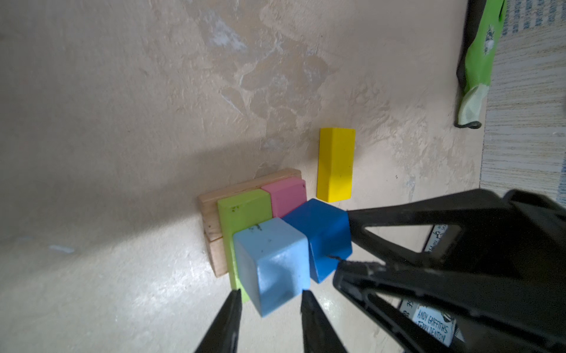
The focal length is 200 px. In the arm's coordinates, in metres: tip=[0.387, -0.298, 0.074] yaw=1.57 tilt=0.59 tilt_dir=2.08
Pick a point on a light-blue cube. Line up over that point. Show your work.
Light-blue cube: pixel (273, 259)
Going straight down, the gripper lands at: (270, 284)
Gap right in the image ≈ 0.001 m
Gap up in the image ≈ 0.012 m
Image right, in the arm's axes = (cos(yaw), sin(yaw)) = (cos(1.57), sin(1.57)) = (0.001, 1.000)
Image up, in the arm's axes = (-sin(yaw), cos(yaw)) = (-1.000, 0.001)
Move = gap right * image right + gap up * image up = 0.001 * (0.001, 1.000) + 0.012 * (-1.000, 0.001) = (-0.012, 0.001) m
New position = tip + move = (0.387, -0.298) + (-0.012, 0.001) = (0.375, -0.297) m
Distance to move = sqrt((-0.012)^2 + 0.001^2) = 0.012 m
Lined up before the move (within 0.02 m)? 0.012 < 0.02, so yes
